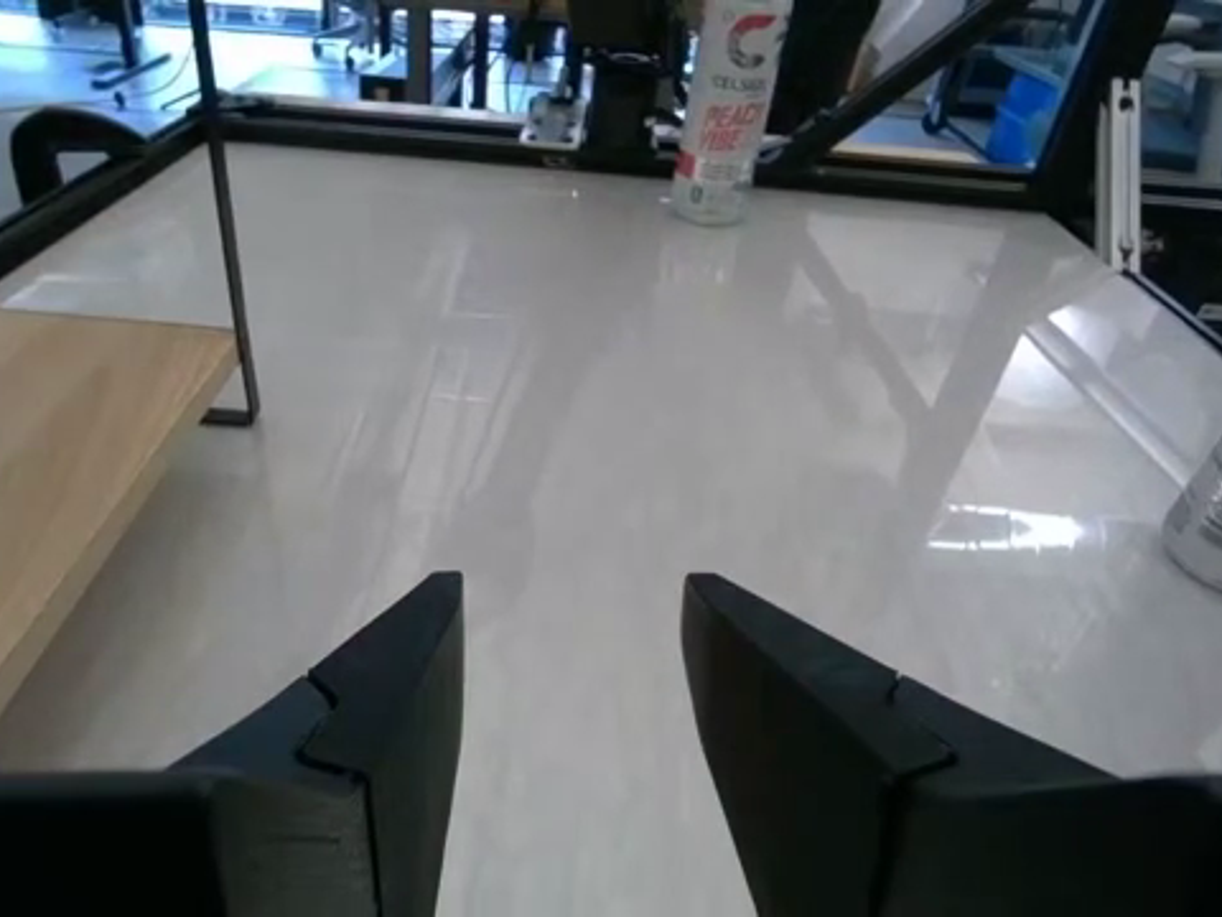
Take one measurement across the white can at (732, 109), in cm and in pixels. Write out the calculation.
Real size ≈ 5.7 cm
Opposite edges: (690, 101), (767, 116)
Size in the image = √((767 − 690)² + (116 − 101)²) = 78 px
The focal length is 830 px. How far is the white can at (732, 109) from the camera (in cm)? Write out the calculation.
Distance from the camera = focal length × real size ÷ size in the image = 830 × 5.7 ÷ 78 = 60.7 cm
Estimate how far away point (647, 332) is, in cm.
48.4
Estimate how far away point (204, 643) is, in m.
0.275
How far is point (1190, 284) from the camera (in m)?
0.760
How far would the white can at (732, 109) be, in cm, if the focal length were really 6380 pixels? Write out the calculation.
Distance from the camera = focal length × real size ÷ size in the image = 6380 × 5.7 ÷ 78 = 466.2 cm
